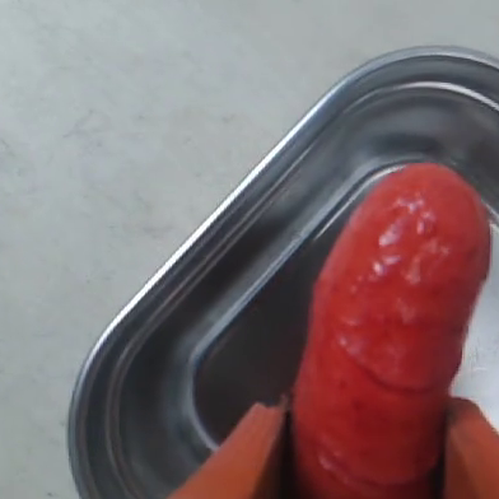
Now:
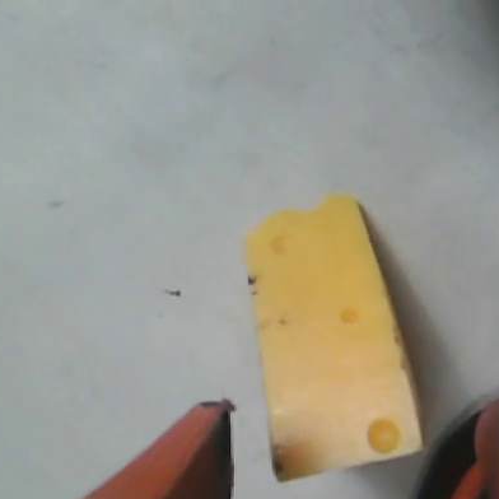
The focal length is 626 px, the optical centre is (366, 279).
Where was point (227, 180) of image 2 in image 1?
out of view
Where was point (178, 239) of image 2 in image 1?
out of view
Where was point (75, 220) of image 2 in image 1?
out of view
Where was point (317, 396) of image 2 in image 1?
out of view
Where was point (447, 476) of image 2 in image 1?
out of view
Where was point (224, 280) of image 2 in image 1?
out of view
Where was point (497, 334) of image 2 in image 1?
out of view
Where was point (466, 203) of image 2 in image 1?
out of view
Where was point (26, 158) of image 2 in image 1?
out of view
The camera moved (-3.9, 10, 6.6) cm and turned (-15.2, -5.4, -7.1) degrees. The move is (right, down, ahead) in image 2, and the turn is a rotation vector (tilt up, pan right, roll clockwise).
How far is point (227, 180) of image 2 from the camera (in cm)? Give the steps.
In image 1: out of view, so can't triangulate
Depth ≈ 16.7 cm
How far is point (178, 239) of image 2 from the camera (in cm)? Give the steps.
In image 1: out of view, so can't triangulate
Depth ≈ 17.1 cm
